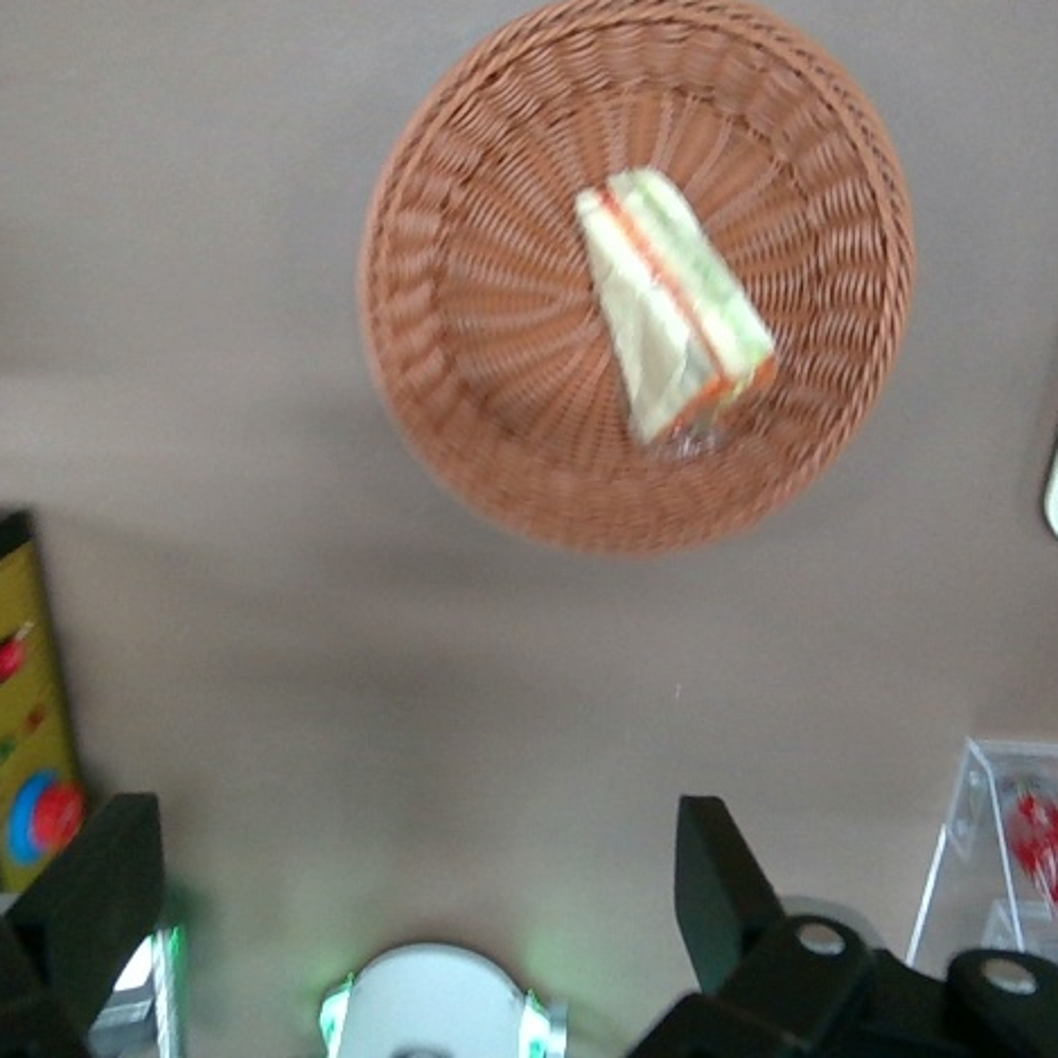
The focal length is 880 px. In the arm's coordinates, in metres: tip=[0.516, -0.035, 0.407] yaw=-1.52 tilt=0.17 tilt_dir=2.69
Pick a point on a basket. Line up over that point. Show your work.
Basket: pixel (682, 82)
Going straight down, the gripper lands at: (520, 414)
Error right in the image ~ 0.088 m
Error up in the image ~ 0.183 m
Image right, in the arm's axes = (cos(yaw), sin(yaw)) = (cos(-1.52), sin(-1.52)) = (0.051, -0.999)
Image up, in the arm's axes = (-sin(yaw), cos(yaw)) = (0.999, 0.051)
Move = error right * image right + error up * image up = 0.088 * (0.051, -0.999) + 0.183 * (0.999, 0.051) = (0.187, -0.079) m
New position = tip + move = (0.516, -0.035) + (0.187, -0.079) = (0.703, -0.114) m
Distance to move = sqrt(0.187**2 + (-0.079)**2) = 0.203 m
Lined up already (within 0.02 m)? 0.203 >= 0.02, so no
